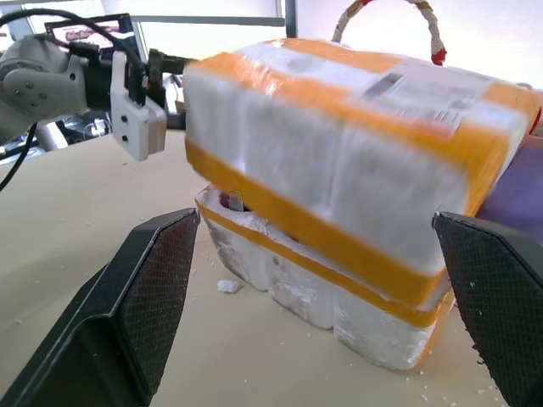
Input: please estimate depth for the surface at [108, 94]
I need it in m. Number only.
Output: 0.301
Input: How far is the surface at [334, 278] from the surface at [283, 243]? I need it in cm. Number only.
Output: 5.0
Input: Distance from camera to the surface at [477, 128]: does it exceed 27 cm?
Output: No
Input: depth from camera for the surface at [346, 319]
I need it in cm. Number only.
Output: 27.3
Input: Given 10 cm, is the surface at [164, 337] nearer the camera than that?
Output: Yes
